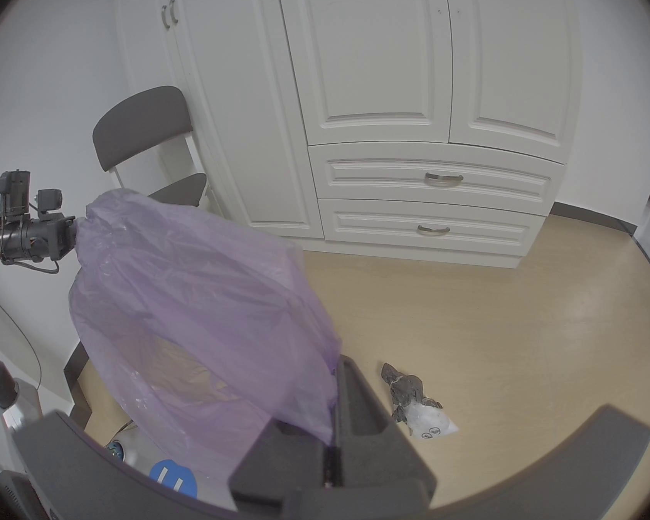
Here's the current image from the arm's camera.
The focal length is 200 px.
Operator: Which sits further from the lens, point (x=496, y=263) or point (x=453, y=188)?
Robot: Measured from the camera, the farther of point (x=453, y=188) and point (x=496, y=263) is point (x=496, y=263).
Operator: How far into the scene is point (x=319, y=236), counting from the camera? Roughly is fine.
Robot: The camera is separated from point (x=319, y=236) by 80 centimetres.
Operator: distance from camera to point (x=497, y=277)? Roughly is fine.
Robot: In camera coordinates, point (x=497, y=277) has a depth of 61 centimetres.
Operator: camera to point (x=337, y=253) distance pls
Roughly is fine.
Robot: In this image, the depth of point (x=337, y=253) is roughly 84 centimetres.
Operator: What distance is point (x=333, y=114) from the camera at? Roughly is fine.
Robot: The distance from the camera to point (x=333, y=114) comes out to 47 centimetres.
